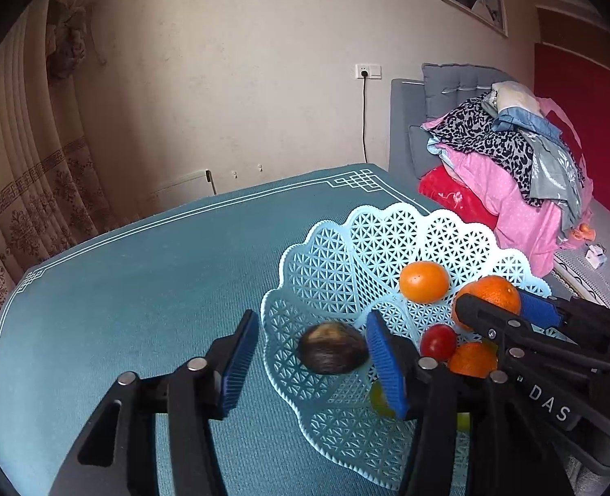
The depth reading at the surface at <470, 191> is 105.1 cm.
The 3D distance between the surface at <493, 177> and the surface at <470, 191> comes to 17.9 cm.
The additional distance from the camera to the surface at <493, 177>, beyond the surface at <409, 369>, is 80.4 cm.
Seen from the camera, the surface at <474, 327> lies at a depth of 11.3 cm.
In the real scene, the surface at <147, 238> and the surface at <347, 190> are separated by 30.5 cm, point to point.
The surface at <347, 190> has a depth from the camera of 36.6 cm.
